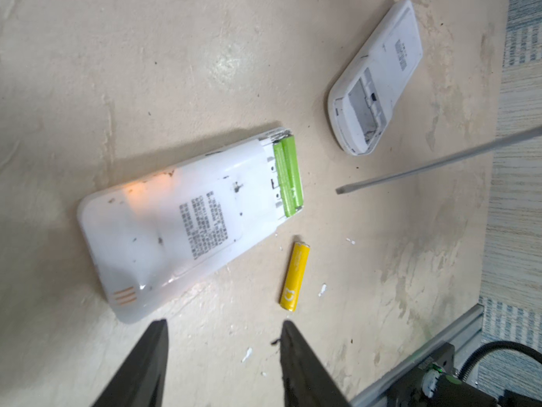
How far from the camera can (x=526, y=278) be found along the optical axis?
1.934 ft

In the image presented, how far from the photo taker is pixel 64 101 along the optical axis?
0.088m

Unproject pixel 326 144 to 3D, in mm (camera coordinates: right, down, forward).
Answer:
(40, -43, 210)

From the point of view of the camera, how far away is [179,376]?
0.141 m

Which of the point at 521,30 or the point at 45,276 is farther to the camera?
the point at 521,30

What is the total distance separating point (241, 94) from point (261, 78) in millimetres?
19

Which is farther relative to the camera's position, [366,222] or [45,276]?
[366,222]

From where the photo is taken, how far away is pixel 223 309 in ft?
0.515

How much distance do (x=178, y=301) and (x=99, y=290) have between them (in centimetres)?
4.1

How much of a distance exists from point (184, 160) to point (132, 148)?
27 mm

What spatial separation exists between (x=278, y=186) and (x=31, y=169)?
0.383 feet

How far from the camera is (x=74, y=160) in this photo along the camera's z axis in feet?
0.306

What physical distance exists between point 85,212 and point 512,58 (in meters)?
0.780

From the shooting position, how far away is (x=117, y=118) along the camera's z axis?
0.103 meters

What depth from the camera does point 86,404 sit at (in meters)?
0.108

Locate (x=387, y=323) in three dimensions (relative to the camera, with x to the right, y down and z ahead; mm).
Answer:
(119, 118, 317)

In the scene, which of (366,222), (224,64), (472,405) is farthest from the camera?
(472,405)

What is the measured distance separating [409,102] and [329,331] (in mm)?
234

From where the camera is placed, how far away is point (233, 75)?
0.143m

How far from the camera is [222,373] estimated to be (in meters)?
0.162

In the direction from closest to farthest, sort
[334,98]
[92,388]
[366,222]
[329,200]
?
[92,388] < [334,98] < [329,200] < [366,222]

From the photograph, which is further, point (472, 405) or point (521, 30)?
point (521, 30)

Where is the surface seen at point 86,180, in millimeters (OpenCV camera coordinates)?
(-78, -9, 98)
